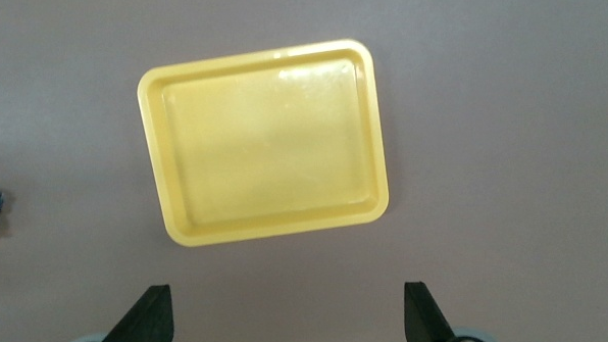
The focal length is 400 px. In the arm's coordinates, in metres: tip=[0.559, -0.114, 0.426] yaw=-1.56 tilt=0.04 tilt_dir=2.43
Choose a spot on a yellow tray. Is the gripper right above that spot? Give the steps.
Yellow tray: at (266, 146)
Where the gripper would land: (312, 144)
Gap right in the image ≈ -0.068 m
Gap up in the image ≈ -0.002 m
Image right, in the arm's axes = (cos(yaw), sin(yaw)) = (cos(-1.56), sin(-1.56)) = (0.011, -1.000)
Image up, in the arm's axes = (-sin(yaw), cos(yaw)) = (1.000, 0.011)
Move = gap right * image right + gap up * image up = -0.068 * (0.011, -1.000) + (-0.002) * (1.000, 0.011) = (-0.003, 0.068) m
Target = tip + move = (0.559, -0.114) + (-0.003, 0.068) = (0.556, -0.046) m
Length of the move = sqrt((-0.003)^2 + 0.068^2) = 0.068 m
Lined up (within 0.02 m)? 0.068 >= 0.02, so no
